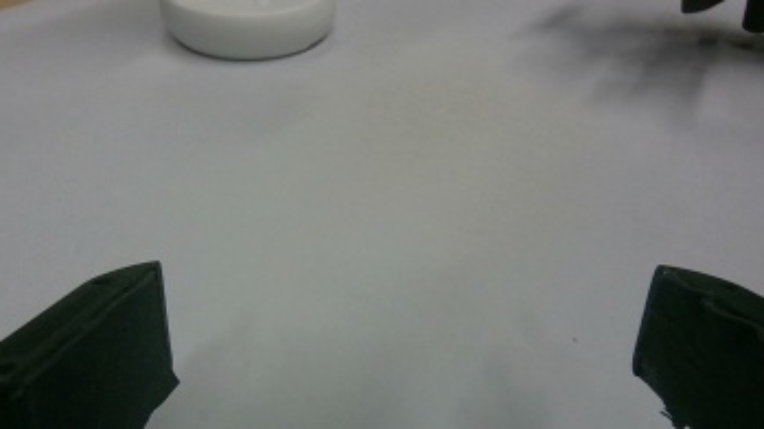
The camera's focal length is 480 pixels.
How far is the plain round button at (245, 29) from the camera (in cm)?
31.2
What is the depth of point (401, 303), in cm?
17.7
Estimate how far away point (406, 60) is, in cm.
31.8
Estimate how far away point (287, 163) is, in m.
0.234
